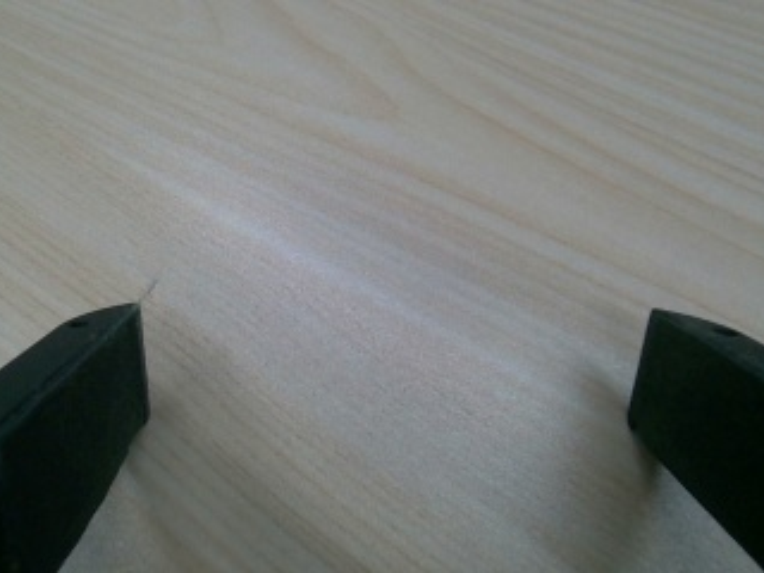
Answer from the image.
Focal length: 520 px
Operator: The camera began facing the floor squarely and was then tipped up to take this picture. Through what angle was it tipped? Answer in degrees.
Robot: 28
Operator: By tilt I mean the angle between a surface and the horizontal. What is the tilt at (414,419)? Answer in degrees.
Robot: 0
